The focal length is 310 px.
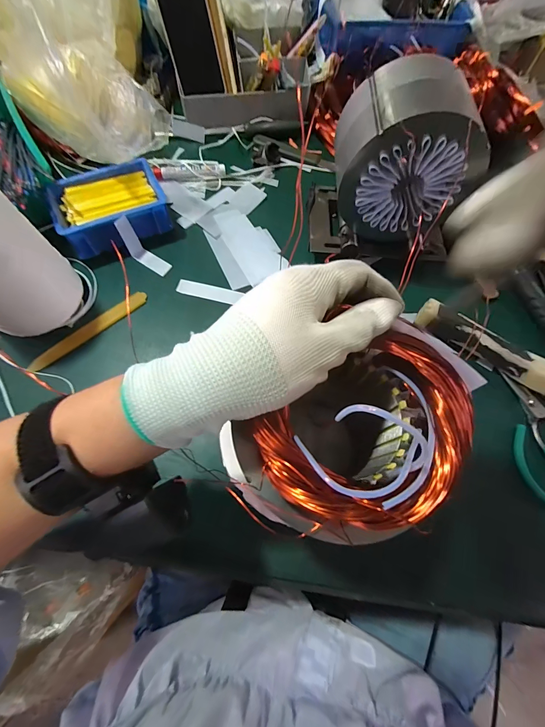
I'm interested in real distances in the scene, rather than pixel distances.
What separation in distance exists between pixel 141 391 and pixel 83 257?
393mm

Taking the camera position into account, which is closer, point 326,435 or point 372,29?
point 326,435

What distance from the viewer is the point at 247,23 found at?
1.671ft

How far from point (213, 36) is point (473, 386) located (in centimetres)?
62.9

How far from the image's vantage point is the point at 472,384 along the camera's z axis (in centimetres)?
18.8

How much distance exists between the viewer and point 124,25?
47.3 cm

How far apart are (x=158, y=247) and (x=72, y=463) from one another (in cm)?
38.7

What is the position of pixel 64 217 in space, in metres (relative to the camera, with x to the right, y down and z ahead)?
(-0.286, -0.201, 0.425)

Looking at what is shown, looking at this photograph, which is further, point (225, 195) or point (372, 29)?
point (372, 29)

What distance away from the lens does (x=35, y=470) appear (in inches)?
6.34

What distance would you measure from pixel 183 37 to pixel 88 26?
0.138 metres

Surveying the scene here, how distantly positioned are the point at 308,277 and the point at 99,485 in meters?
0.162

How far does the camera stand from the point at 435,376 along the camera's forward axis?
7.58 inches

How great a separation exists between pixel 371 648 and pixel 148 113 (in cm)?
65.0

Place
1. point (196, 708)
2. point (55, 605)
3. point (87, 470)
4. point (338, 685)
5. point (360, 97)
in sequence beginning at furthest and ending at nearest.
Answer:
1. point (55, 605)
2. point (360, 97)
3. point (338, 685)
4. point (196, 708)
5. point (87, 470)

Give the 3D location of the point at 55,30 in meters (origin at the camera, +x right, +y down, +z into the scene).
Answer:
(-0.316, -0.483, 0.450)

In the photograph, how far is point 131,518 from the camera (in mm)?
190

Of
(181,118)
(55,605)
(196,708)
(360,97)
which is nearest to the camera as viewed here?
(196,708)

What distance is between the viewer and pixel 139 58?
1.734 ft

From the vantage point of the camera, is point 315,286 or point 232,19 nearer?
point 315,286

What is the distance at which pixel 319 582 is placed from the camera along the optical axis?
1.020ft

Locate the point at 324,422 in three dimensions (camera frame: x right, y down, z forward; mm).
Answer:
(61, 69, 361)

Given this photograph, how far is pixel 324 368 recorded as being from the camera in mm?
164
